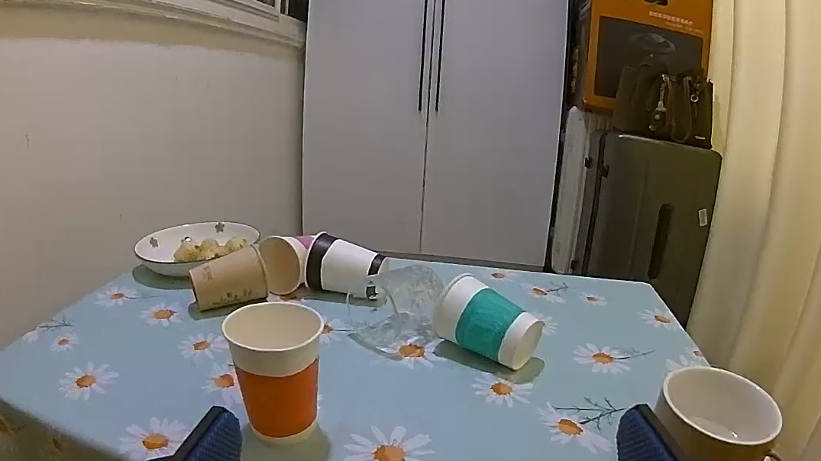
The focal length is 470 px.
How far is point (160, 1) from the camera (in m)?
0.815
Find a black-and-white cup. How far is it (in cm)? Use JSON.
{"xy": [348, 262], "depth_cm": 56.4}
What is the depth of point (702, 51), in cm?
120.0
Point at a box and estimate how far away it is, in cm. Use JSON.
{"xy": [648, 35], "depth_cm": 122.5}
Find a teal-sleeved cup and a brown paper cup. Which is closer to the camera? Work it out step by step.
Teal-sleeved cup: pixel (489, 320), depth: about 43.6 cm
Brown paper cup: pixel (228, 277), depth: about 51.4 cm
Compare the depths: 43.6 < 51.4
Answer: teal-sleeved cup
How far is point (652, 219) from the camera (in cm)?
122.4
